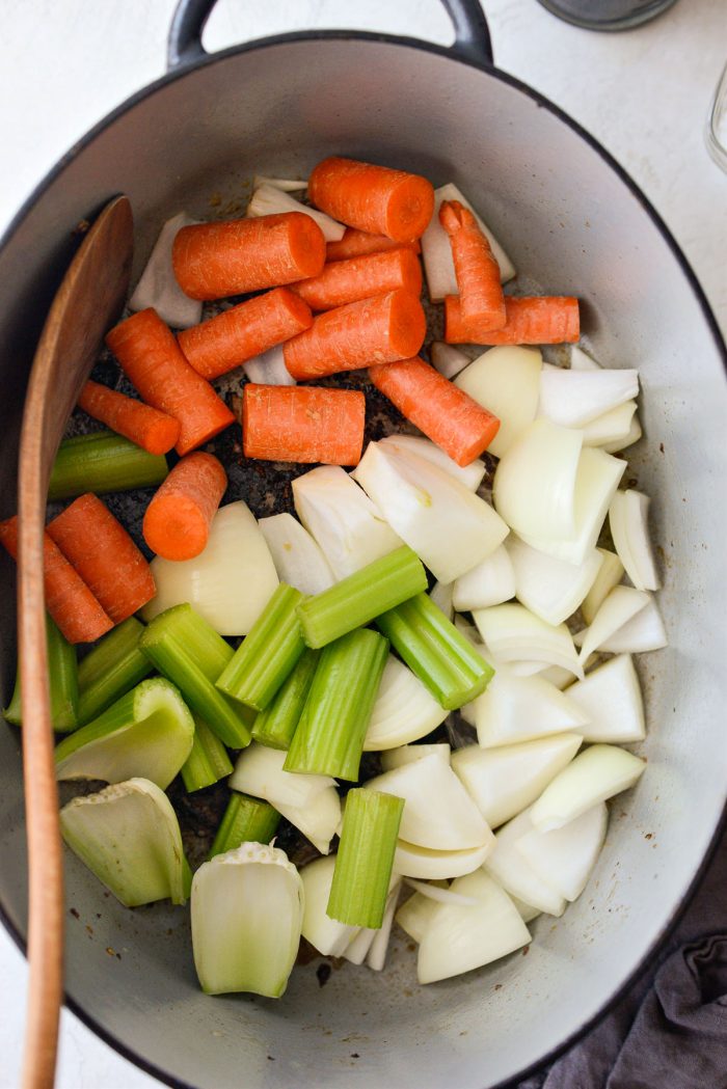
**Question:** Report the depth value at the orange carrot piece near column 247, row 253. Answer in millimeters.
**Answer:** 467 millimeters

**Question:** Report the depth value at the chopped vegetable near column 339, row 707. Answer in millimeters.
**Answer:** 459 millimeters

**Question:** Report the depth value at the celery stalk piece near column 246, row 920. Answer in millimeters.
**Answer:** 458 millimeters

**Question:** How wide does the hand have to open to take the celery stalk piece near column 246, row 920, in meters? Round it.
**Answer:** 0.04 meters

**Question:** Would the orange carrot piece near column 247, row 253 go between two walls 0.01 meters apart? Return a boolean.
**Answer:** false

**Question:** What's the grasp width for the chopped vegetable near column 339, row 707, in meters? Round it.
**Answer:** 0.02 meters

